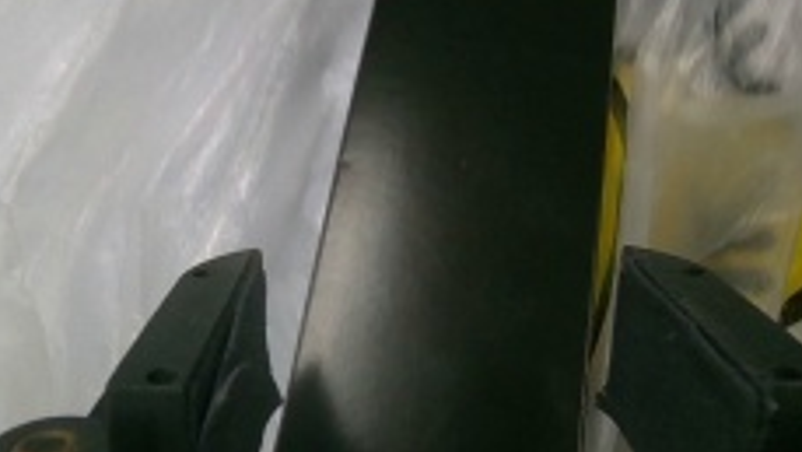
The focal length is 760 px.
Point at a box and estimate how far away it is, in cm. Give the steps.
Pixel: (481, 152)
Edge pixels: (339, 155), (599, 194)
Size in the image = sqrt((599 - 339)^2 + (194 - 155)^2) = 263 px
Real size ≈ 4.6 cm
Depth = focal length * real size / size in the image = 760 * 4.6 / 263 = 13.3 cm
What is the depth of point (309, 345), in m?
0.123
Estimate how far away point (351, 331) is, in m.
0.124
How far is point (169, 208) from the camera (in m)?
0.191
